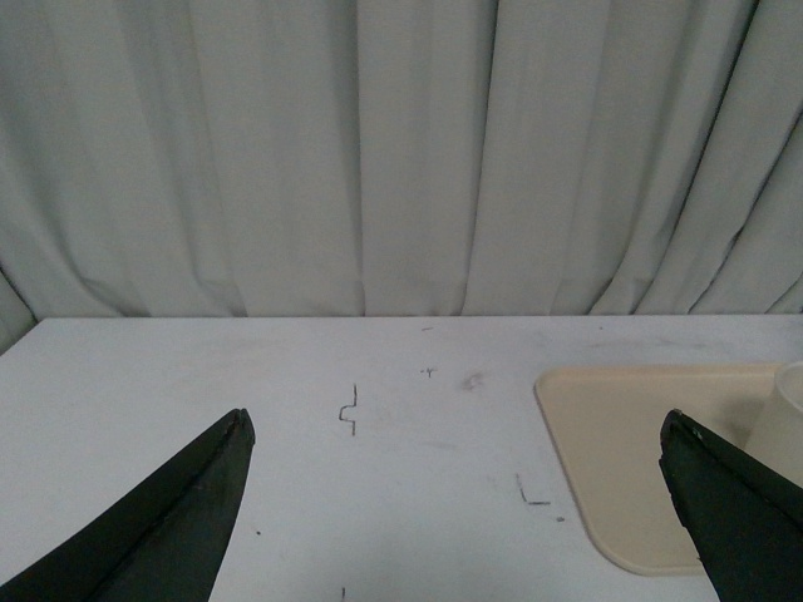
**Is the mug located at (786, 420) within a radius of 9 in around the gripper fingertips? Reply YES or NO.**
NO

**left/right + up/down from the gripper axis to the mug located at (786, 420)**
10.9 in to the right, 7.4 in down

